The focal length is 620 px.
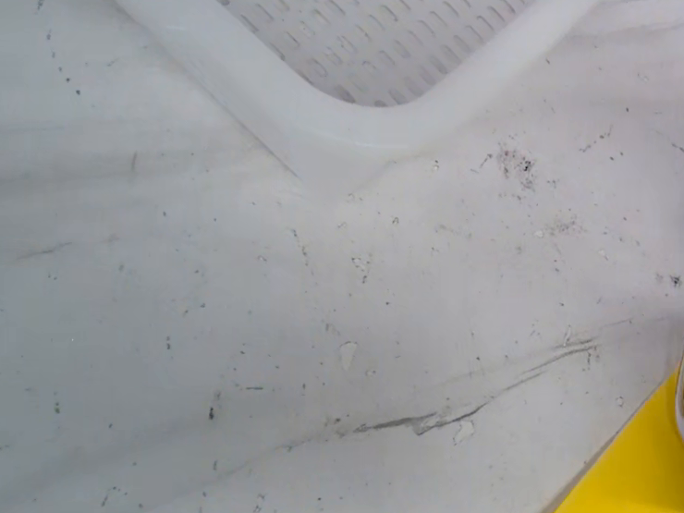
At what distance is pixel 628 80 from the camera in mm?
334

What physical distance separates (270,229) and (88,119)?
77 mm

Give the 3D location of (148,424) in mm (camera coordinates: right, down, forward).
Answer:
(-65, 57, 241)

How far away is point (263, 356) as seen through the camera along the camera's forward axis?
25.4 centimetres

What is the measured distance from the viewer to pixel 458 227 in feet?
0.94

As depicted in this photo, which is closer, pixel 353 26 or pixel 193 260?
pixel 193 260

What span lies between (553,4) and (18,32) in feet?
0.69

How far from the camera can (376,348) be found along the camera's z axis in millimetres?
259

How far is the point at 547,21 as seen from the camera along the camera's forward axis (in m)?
0.20

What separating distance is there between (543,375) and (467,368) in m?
0.04

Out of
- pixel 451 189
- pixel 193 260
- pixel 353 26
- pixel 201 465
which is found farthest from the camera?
pixel 353 26

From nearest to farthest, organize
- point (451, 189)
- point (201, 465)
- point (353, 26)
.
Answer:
point (201, 465), point (451, 189), point (353, 26)

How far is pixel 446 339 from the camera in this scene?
26.4 cm

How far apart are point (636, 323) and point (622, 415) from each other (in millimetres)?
45

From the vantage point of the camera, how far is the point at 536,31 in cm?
19.3

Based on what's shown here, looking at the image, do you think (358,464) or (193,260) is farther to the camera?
(193,260)

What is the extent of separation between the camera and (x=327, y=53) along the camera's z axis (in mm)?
310

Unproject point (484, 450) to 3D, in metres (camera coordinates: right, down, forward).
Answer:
(0.058, 0.075, 0.246)

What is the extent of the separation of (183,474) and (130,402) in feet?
0.10

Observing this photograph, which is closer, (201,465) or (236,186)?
(201,465)

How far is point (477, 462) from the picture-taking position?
0.800 ft

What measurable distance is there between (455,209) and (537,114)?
0.07 meters

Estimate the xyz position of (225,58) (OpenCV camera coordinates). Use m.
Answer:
(-0.026, -0.045, 0.178)
